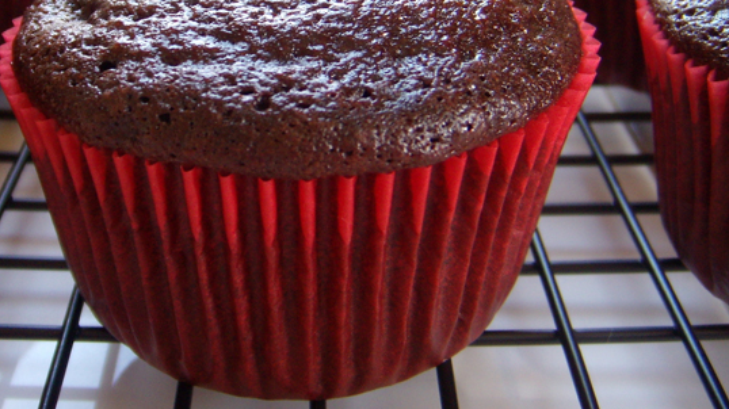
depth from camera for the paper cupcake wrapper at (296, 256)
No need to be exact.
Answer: about 6 in
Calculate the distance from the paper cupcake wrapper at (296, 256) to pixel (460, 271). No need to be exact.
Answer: about 1 in
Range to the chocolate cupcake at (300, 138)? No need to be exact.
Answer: about 5 in
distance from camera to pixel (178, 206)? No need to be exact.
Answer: about 6 in
